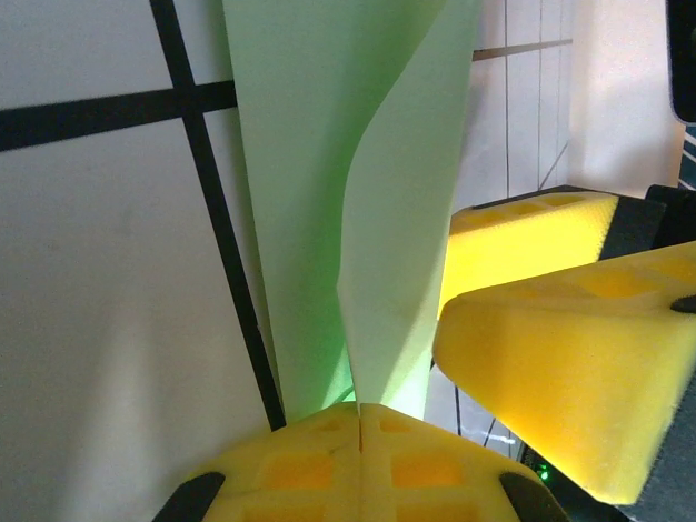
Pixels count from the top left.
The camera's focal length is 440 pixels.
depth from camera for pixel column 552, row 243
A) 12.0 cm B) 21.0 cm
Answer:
A)
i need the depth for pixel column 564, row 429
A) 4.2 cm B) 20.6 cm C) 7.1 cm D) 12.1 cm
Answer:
C)
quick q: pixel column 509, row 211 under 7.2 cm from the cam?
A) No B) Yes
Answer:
A)
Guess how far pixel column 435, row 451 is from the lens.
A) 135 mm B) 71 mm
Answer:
B)
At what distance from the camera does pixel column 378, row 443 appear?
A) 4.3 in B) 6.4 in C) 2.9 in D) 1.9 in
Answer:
C)
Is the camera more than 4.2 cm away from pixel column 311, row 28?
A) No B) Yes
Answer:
B)
